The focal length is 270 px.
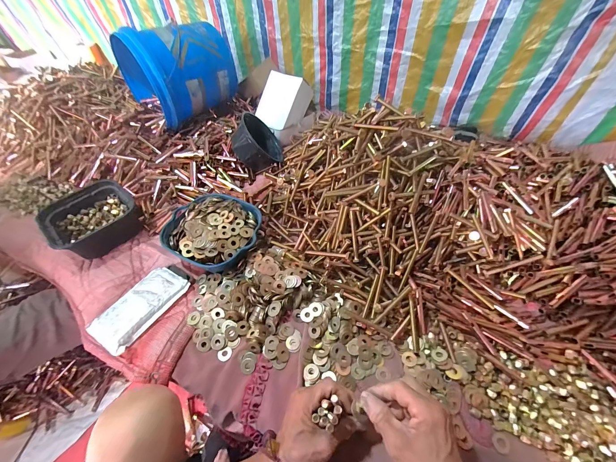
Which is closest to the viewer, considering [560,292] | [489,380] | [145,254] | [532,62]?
[489,380]

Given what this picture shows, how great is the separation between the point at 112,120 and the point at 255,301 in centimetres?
77.5

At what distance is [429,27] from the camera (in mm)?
739

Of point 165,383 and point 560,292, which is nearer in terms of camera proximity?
point 165,383

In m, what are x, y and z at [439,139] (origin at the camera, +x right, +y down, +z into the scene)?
(0.286, -0.198, 0.578)

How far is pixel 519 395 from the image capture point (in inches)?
15.90

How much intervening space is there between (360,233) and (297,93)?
0.536 metres

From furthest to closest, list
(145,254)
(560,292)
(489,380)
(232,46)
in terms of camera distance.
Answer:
(232,46)
(145,254)
(560,292)
(489,380)

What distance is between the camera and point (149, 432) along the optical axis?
1.102 feet

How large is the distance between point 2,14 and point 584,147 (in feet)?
9.855

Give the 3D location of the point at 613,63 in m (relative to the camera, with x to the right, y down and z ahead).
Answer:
(0.739, -0.405, 0.642)

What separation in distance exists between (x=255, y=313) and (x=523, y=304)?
51.7 centimetres

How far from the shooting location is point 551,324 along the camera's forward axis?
49.3 cm

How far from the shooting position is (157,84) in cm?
71.7

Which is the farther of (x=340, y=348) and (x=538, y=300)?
(x=538, y=300)

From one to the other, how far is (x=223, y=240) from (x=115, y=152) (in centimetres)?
51.2

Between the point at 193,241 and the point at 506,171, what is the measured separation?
2.223ft

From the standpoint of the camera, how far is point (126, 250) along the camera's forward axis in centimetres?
59.5

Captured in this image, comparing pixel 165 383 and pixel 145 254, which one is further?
pixel 145 254

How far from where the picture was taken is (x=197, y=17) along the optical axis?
40.66 inches

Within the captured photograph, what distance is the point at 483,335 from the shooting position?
46.3 cm

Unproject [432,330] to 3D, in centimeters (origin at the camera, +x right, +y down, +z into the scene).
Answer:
(22.6, 18.1, 48.4)

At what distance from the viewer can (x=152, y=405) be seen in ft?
1.148
